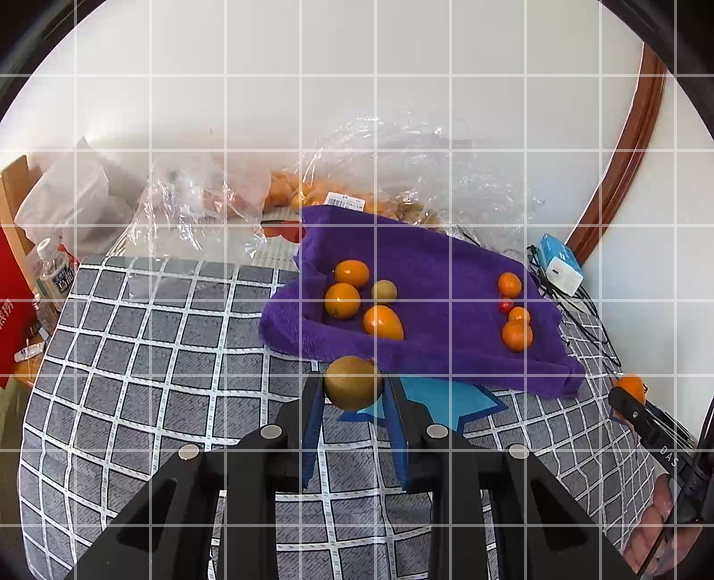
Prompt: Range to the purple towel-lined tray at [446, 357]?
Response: approx. 22.8 centimeters

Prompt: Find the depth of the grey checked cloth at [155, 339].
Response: approx. 20.0 centimeters

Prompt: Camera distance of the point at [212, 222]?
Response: approx. 27.4 centimeters

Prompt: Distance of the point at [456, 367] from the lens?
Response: approx. 23.3 centimeters

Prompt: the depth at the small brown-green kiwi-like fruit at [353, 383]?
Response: approx. 11.0 centimeters

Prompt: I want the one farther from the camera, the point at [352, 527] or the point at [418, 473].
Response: the point at [352, 527]

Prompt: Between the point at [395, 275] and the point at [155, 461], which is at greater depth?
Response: the point at [395, 275]

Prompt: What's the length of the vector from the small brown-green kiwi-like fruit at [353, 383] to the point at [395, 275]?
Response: approx. 23.9 centimeters

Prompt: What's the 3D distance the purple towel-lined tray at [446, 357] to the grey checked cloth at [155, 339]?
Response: approx. 26.0 centimeters

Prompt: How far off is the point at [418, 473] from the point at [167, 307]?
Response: approx. 25.7 centimeters

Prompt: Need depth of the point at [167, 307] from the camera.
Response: approx. 22.2 centimeters

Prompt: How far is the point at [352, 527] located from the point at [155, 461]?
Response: approx. 14.9 centimeters

